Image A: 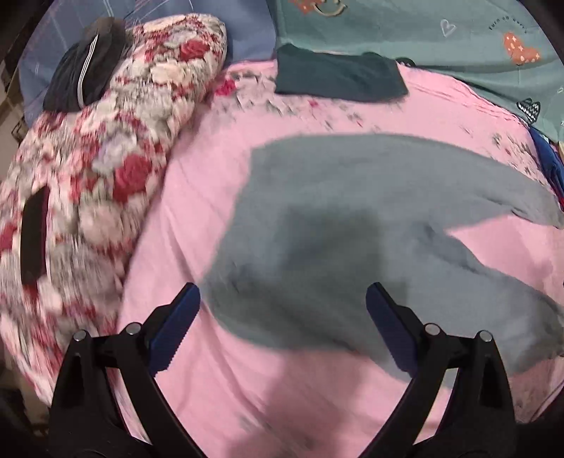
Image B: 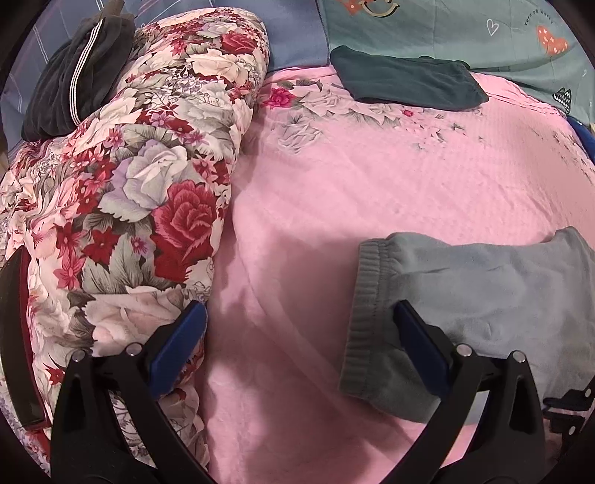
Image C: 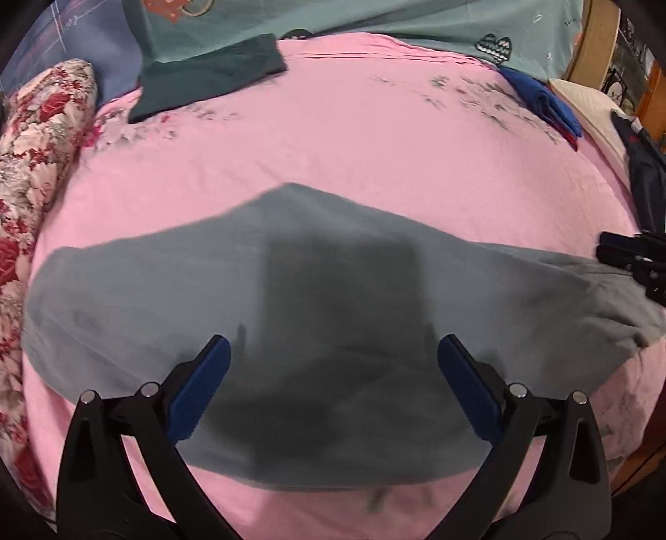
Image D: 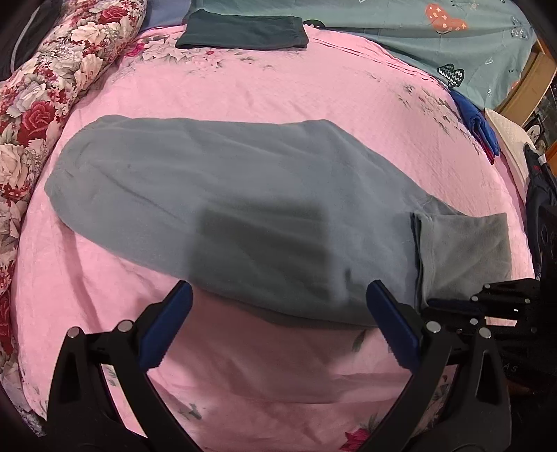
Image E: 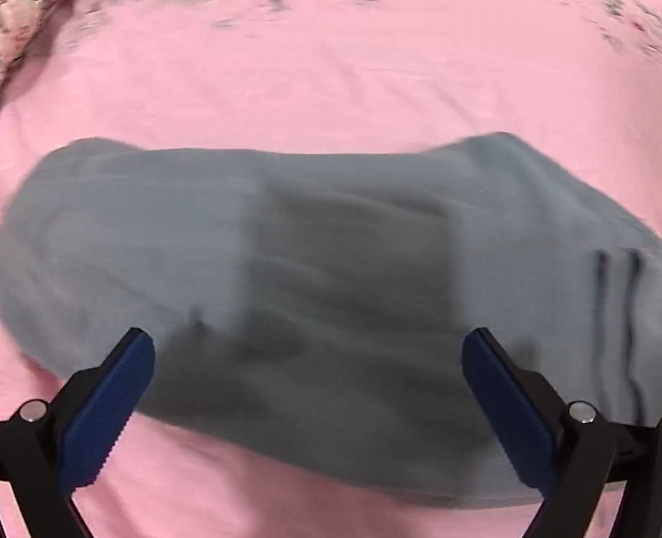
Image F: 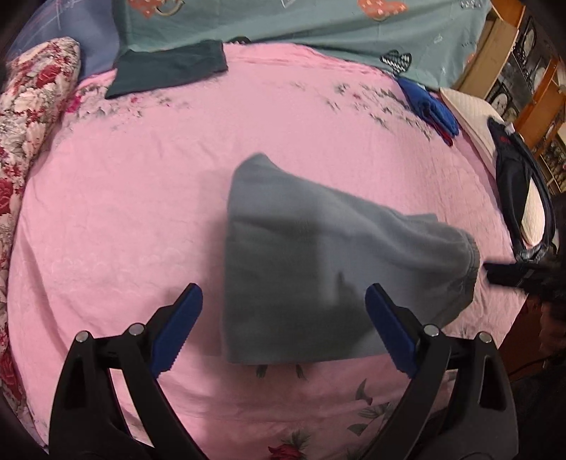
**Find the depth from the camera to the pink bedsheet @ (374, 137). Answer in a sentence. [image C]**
From the lens, the pink bedsheet @ (374, 137) is about 233 millimeters away.

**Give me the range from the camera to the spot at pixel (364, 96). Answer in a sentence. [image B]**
The scene depth at the spot at pixel (364, 96) is 273 millimeters.

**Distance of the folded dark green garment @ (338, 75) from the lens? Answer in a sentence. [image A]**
The folded dark green garment @ (338, 75) sits 344 millimeters from the camera.

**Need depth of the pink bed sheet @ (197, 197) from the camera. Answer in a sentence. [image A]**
The camera sees the pink bed sheet @ (197, 197) at a depth of 275 millimeters.

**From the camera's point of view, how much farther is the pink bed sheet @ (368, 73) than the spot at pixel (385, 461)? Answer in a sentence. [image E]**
From the camera, the pink bed sheet @ (368, 73) is more distant than the spot at pixel (385, 461) by 86 millimeters.

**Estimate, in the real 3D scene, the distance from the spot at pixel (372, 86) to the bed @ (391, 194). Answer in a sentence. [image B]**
The actual distance between the spot at pixel (372, 86) and the bed @ (391, 194) is close to 210 millimeters.

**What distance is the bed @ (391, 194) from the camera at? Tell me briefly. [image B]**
The bed @ (391, 194) sits 196 millimeters from the camera.

